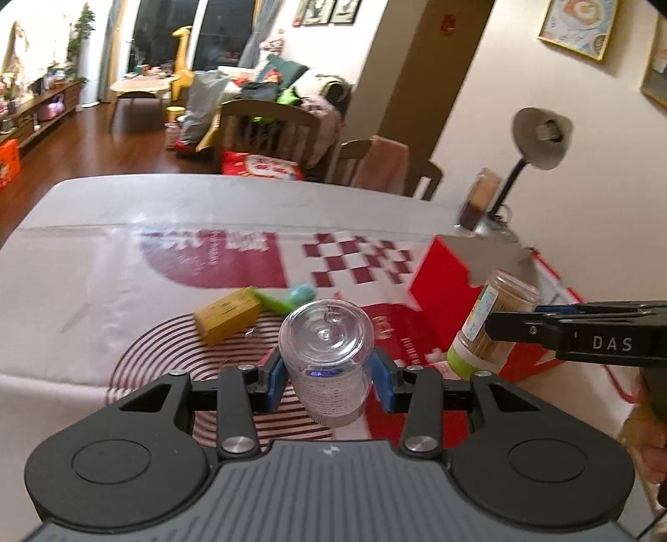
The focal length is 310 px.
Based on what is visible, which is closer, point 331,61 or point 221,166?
point 221,166

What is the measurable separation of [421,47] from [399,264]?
2.116 meters

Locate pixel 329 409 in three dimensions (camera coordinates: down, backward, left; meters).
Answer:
(0.059, -0.131, 0.000)

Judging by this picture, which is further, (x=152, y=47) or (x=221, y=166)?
(x=152, y=47)

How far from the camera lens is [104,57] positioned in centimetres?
258.8

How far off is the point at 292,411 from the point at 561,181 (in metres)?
0.987

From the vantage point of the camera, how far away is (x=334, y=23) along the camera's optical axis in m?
2.081

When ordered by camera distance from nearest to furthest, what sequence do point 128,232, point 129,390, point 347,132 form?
point 129,390 < point 128,232 < point 347,132

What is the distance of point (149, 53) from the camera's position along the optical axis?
298.4cm

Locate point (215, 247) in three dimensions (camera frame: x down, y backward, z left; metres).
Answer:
(-0.044, -0.432, 0.165)

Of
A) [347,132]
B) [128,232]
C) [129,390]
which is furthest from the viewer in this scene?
[347,132]

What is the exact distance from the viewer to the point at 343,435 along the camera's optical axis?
27.6 centimetres

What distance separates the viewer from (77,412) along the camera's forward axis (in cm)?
19.7

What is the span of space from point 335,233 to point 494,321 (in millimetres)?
380

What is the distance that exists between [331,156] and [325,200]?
5.068ft

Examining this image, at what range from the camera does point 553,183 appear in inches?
30.28

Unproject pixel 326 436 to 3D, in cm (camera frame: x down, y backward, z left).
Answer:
(15.1, -27.1, 0.3)

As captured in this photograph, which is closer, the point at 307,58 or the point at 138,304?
the point at 138,304

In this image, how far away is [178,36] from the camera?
299.8 centimetres

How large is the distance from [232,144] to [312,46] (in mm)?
1867

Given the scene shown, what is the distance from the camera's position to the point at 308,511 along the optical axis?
43 millimetres

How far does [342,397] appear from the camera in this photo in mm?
127

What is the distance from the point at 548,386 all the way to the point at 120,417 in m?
0.552
